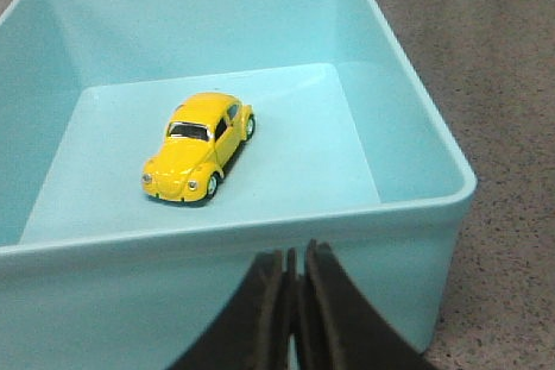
**Could you tell me the width of the yellow beetle? Report lengths in centimeters. Reply in plain English.**
My estimate is 4.4 cm.

**How far does the yellow beetle lie from the point of view of this shot? Report lengths in centimeters. Reply in plain English.**
37.1 cm from the camera.

**Camera-to-blue box range? Report lengths in centimeters. Reply in plain English.**
Depth: 21.2 cm.

